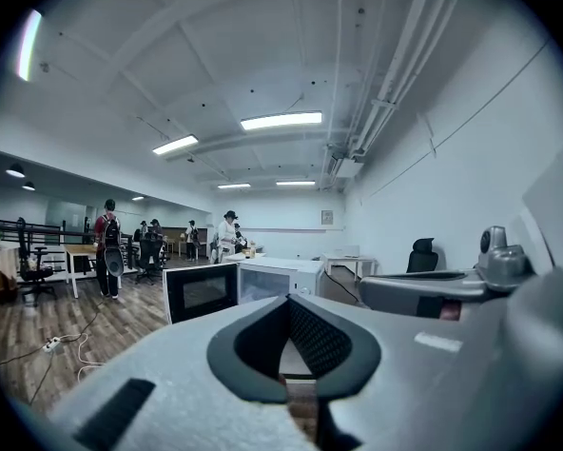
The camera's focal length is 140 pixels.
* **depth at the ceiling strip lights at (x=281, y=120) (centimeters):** 190.0
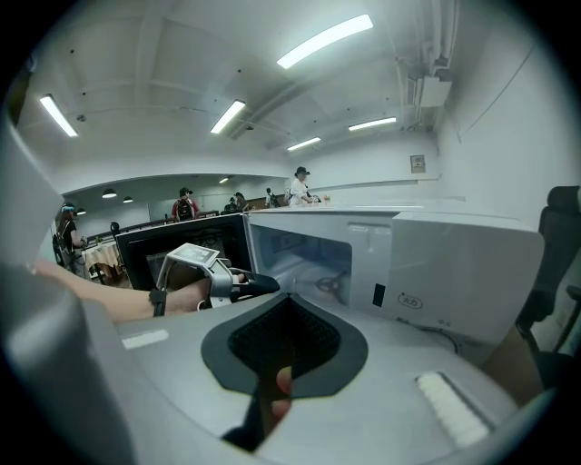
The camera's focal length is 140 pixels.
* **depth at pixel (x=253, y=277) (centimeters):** 22.8
